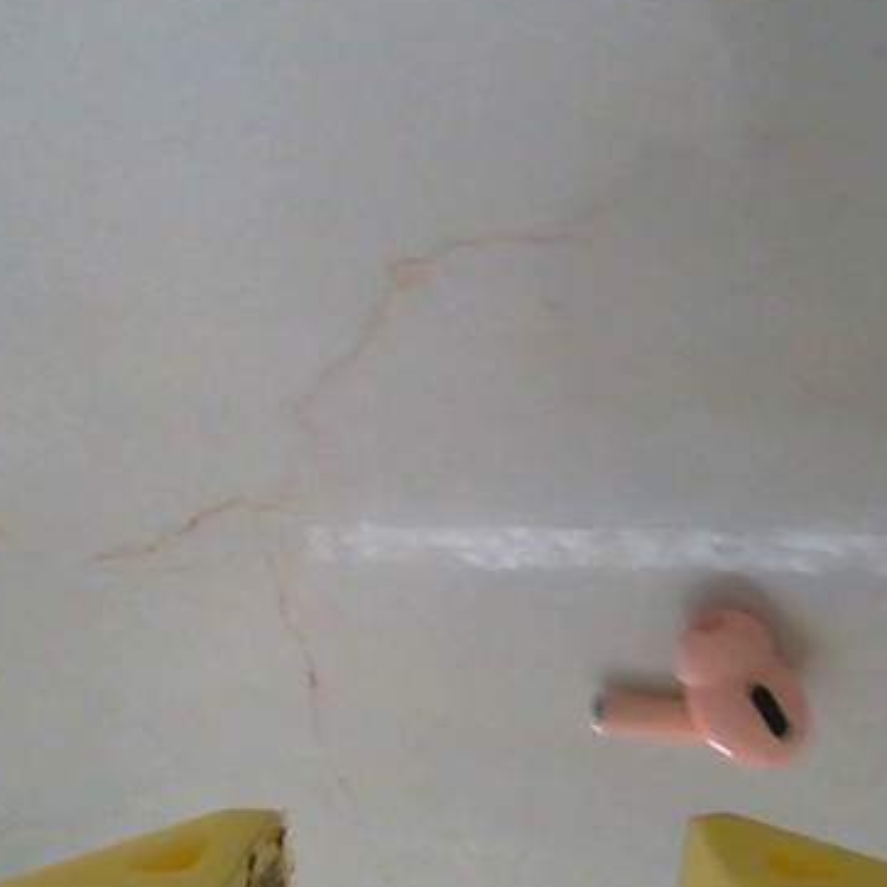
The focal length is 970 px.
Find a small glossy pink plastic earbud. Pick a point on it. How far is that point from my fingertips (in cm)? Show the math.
Where the fingertips would meet: at (484, 856), depth ≈ 9.4 cm
Small glossy pink plastic earbud: at (746, 702), depth ≈ 13.2 cm
Forward = object depth - fingertip depth = 13.2 - 9.4 = 3.8 cm
Right of the fingertips ≈ 3.6 cm
Down from the fingertips ≈ -0.8 cm
Straight-line distance = √(forward² + right² + down²) = √(3.8² + 3.6² + (-0.8)²) = 5.3 cm
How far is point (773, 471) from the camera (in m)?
0.13
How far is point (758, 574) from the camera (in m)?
0.13
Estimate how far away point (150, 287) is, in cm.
14.2
